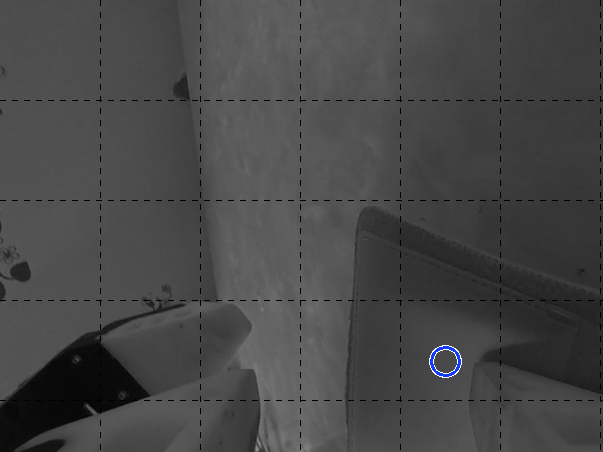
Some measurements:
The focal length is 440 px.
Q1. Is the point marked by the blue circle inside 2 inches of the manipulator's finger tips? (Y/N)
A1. Y

